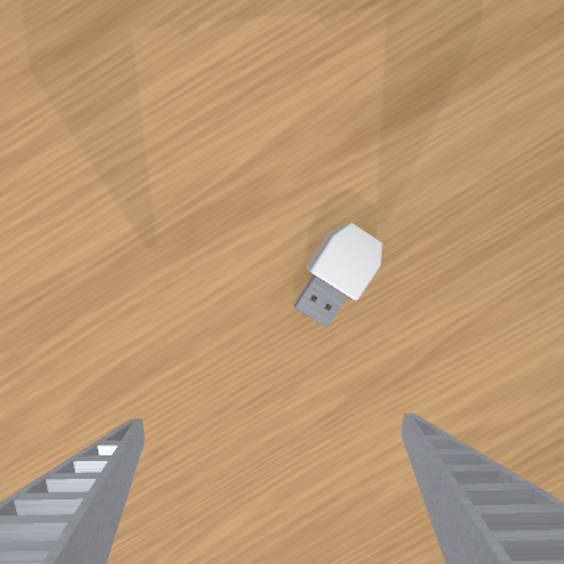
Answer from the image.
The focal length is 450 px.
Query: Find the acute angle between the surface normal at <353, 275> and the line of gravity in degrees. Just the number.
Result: 0
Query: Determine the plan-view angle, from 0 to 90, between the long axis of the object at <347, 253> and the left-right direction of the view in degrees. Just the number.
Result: 57
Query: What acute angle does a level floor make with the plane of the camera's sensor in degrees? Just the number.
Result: 11
